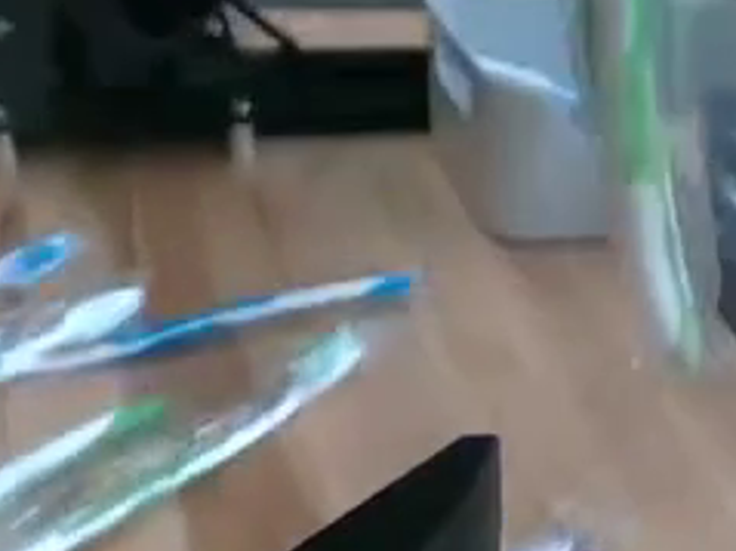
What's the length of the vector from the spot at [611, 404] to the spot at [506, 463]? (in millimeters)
about 56 mm

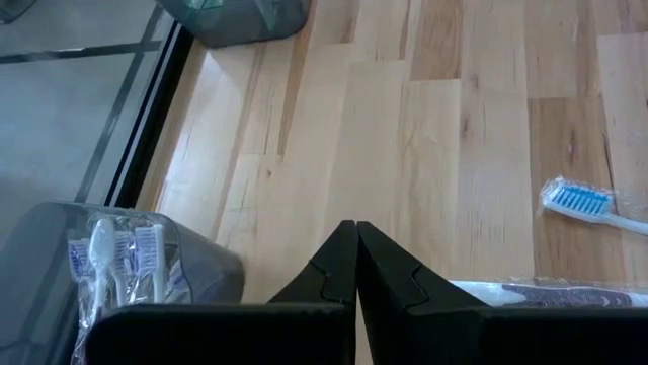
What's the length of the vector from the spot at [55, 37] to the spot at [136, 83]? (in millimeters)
about 972 mm

